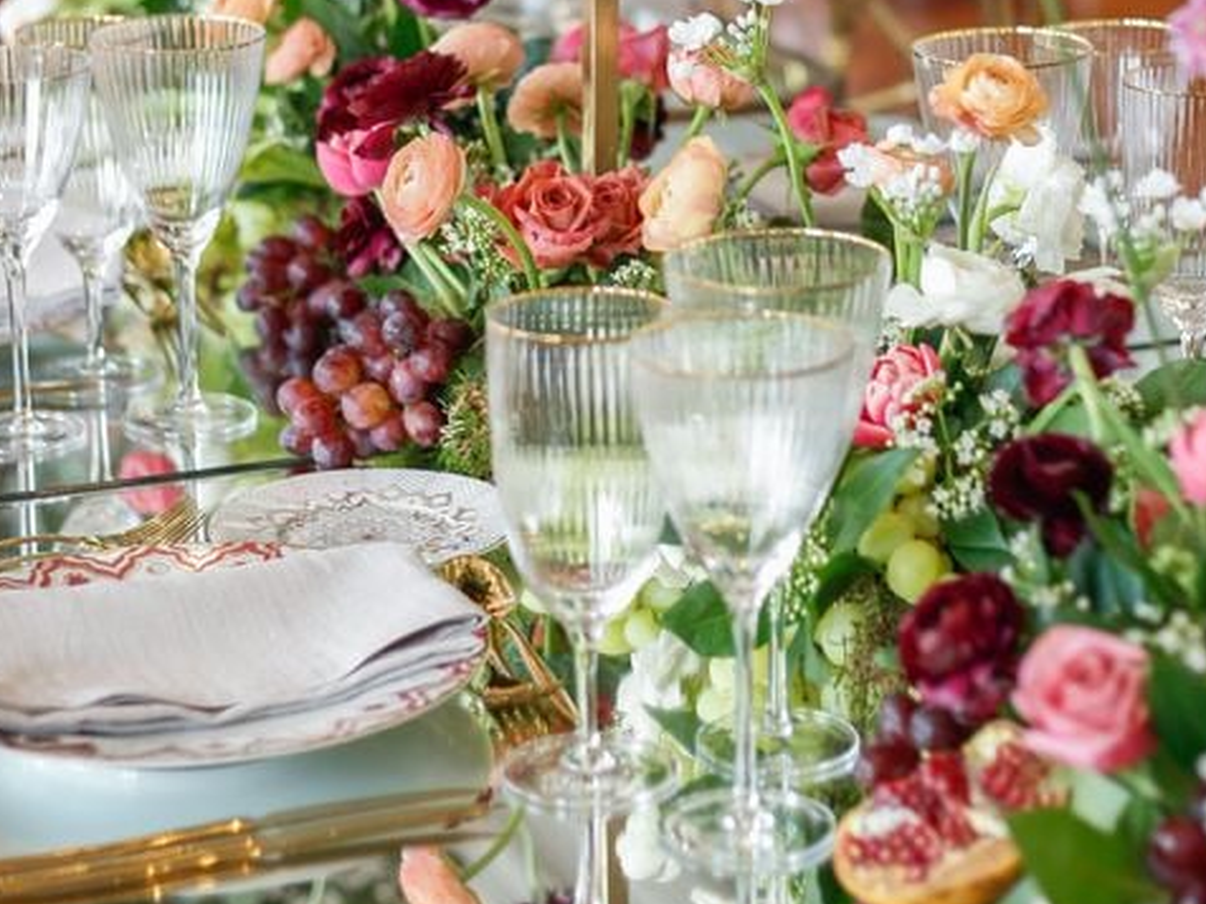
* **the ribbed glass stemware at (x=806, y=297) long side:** 0.24 metres.
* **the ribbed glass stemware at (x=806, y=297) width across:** 0.09 metres.
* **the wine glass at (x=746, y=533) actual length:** 0.23 metres.
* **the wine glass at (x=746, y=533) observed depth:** 1.84 metres.
